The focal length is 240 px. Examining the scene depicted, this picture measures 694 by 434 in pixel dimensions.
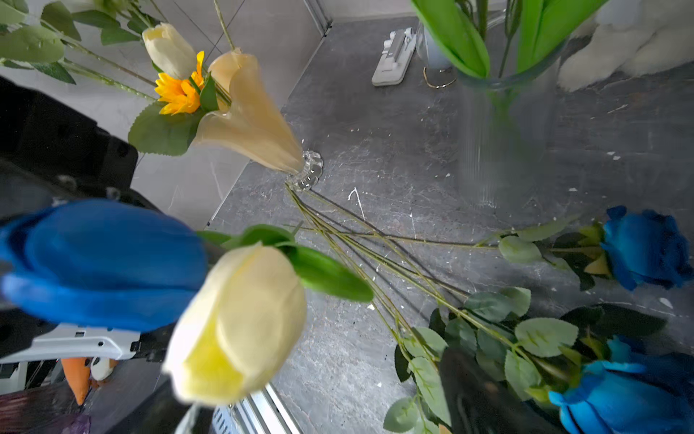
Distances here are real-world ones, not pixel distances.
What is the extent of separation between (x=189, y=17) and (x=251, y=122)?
0.386 meters

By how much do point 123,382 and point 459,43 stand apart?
89.4 centimetres

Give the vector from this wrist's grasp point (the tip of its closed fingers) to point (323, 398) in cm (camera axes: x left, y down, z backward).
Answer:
(1.6, 19.2, -25.4)

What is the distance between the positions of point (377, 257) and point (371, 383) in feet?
0.524

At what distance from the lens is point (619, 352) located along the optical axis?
0.199 m

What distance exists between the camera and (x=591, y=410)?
0.518ft

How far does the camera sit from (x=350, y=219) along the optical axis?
42.9 cm

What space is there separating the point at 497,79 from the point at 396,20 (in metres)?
0.497

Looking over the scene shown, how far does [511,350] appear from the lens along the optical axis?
21.6 centimetres

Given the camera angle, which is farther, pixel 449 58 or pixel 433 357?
pixel 433 357

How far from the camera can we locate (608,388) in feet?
0.522

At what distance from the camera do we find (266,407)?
1.275 ft

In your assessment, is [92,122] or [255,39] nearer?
[92,122]

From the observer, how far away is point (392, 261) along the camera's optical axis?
0.366 m

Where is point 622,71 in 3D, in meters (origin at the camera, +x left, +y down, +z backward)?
(-0.354, -0.166, -0.297)

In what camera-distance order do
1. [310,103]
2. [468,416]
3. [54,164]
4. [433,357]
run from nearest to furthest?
[468,416] < [54,164] < [433,357] < [310,103]

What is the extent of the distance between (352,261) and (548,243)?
0.249 meters

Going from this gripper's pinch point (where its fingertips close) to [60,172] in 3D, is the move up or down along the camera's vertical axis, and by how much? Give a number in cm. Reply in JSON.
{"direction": "up", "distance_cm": 6.9}

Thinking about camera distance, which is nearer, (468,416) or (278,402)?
(468,416)

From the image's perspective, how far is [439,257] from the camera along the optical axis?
33.4cm

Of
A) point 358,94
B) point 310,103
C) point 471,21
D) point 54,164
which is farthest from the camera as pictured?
point 310,103

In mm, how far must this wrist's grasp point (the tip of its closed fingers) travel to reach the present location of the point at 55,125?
152

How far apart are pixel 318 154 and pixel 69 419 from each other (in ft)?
3.097

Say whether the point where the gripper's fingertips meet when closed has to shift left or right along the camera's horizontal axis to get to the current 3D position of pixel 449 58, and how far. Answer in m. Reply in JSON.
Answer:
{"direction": "right", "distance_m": 0.083}

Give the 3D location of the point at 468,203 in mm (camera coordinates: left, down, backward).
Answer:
(-187, -18, -337)

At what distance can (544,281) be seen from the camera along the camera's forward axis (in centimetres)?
27.1

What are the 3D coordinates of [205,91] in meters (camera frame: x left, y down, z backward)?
(0.148, -0.134, -0.277)
